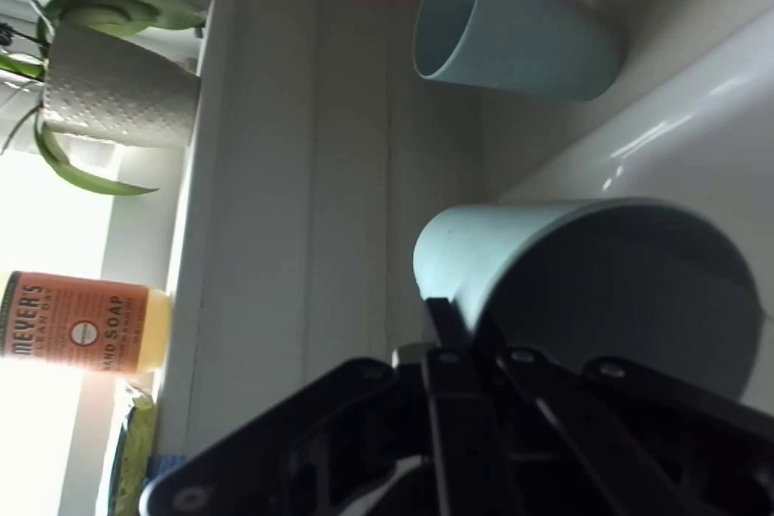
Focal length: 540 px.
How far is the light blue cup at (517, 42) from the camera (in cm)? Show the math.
Physical size ≈ 14.6 cm
Edges: (415, 29), (624, 56)
Size in the image = √((624 - 415)² + (56 - 29)²) = 211 px
Depth = focal length × physical size / size in the image = 540 × 14.6 / 211 = 37.4 cm
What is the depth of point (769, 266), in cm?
26.9
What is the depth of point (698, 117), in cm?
31.6
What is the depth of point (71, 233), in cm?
51.0
